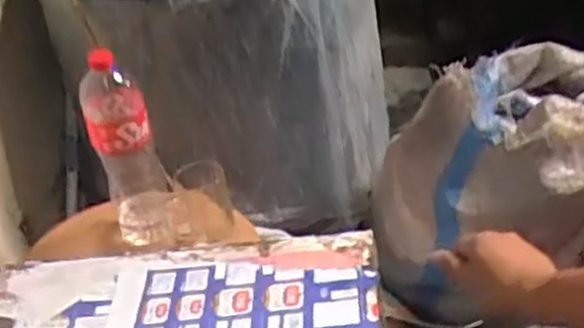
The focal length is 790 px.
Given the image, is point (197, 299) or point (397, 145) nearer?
point (197, 299)

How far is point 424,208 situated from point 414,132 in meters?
0.163

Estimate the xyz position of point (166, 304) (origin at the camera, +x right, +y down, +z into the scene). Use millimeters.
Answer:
(-121, 136, 770)

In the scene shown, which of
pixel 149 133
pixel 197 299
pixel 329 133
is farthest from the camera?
pixel 329 133

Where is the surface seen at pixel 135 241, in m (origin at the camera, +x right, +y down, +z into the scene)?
(-0.245, 0.122, 1.261)

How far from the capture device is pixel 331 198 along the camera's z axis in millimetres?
1434

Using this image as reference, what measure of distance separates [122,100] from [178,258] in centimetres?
42.4

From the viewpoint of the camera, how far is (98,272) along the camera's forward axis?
821 mm

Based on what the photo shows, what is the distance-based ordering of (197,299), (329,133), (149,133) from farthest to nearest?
(329,133), (149,133), (197,299)

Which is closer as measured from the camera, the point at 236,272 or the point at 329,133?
the point at 236,272

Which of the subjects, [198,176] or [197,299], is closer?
[197,299]

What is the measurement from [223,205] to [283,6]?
0.352 metres

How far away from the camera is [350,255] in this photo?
2.574 ft

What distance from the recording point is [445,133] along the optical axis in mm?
1312

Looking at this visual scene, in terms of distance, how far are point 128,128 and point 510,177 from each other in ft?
1.889

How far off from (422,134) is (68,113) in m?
0.718

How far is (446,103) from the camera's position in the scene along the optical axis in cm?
128.7

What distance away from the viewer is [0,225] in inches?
50.74

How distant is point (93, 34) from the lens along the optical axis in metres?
1.236

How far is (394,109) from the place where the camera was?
8.542 ft

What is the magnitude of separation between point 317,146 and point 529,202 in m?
0.365

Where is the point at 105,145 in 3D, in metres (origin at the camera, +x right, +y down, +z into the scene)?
(-0.262, -0.026, 1.132)

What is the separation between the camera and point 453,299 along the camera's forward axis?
1.308 meters
